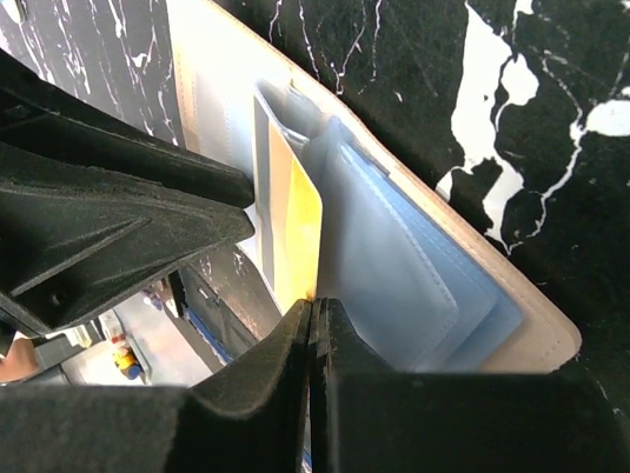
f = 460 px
Question: Depth to the spot at pixel 54,94, please. (Unit: centimeters)
Answer: About 15.8 cm.

Question: Looking at this photo, is the spot at pixel 166,139 or the spot at pixel 372,195 farther from where the picture was taken?
Answer: The spot at pixel 166,139 is the farther one.

Question: From this vantage point, how far off is the spot at pixel 509,327? (Unit: centimeters)
Answer: Roughly 10.0 cm.

Question: Need the farther of the spot at pixel 444,152 and the spot at pixel 305,305 from the camera.
Answer: It's the spot at pixel 305,305.

Question: What is the depth value of the spot at pixel 171,93? (Unit: centimeters)
Answer: The spot at pixel 171,93 sits about 21.8 cm away.

